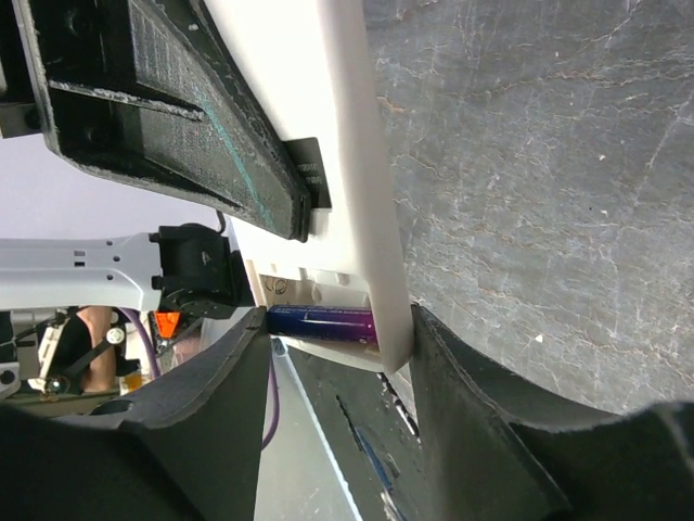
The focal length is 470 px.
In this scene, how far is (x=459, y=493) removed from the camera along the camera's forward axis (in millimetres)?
83

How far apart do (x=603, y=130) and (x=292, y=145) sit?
0.177 m

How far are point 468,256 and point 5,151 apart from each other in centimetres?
63.6

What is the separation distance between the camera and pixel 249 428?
0.347 feet

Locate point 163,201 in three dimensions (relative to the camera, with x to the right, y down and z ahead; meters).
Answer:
(-0.294, -0.095, 0.747)

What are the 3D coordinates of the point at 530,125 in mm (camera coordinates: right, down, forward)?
(101, -74, 257)

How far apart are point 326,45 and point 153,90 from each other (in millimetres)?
54

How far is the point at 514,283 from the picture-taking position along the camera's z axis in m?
0.266

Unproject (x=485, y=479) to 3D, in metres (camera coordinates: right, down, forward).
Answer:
(0.020, 0.032, 0.067)

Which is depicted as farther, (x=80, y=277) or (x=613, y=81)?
(x=80, y=277)

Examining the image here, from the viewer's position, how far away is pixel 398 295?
0.388 ft

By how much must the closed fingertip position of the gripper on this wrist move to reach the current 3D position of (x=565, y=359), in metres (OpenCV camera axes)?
(0.113, 0.033, 0.088)

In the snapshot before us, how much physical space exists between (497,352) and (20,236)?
708mm

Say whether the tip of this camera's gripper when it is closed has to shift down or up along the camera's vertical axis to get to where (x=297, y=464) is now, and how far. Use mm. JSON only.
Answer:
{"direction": "down", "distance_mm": 209}

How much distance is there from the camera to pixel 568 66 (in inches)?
9.31

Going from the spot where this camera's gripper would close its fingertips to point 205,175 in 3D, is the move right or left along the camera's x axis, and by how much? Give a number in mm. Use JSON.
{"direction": "left", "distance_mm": 36}

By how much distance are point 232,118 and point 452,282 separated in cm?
22.7

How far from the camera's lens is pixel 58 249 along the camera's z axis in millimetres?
405

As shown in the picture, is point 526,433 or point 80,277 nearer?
point 526,433

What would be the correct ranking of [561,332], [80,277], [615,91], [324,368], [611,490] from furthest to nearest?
[324,368] > [80,277] > [561,332] > [615,91] > [611,490]

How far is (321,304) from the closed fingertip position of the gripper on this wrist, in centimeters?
1.8

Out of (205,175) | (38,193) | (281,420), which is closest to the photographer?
(205,175)

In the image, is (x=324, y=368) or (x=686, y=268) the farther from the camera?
(x=324, y=368)

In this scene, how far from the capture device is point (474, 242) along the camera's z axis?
0.961 feet

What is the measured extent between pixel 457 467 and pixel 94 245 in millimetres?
420

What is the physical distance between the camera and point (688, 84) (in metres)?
0.190

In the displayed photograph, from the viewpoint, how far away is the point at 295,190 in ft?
0.362
